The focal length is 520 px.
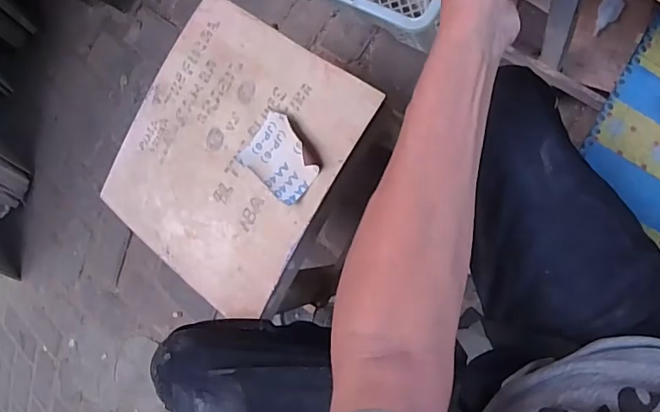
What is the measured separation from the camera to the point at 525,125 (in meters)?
0.413

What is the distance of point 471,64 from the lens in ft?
1.108

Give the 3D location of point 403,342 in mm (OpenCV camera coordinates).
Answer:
(43, 86, 322)

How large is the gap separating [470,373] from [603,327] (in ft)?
0.455

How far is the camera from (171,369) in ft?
1.678

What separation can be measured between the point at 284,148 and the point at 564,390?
1.370ft

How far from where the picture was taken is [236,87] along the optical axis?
2.169 ft

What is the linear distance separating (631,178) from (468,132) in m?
0.428

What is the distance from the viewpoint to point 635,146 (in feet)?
2.040

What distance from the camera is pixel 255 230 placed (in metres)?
0.639

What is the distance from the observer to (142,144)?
70.9 centimetres

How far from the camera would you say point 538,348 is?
1.459ft

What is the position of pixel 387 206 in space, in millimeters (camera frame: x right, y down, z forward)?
(38, 0, 340)

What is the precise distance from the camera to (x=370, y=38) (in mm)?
970

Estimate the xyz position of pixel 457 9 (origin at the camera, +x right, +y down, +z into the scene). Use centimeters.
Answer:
(8.2, -13.7, 33.7)
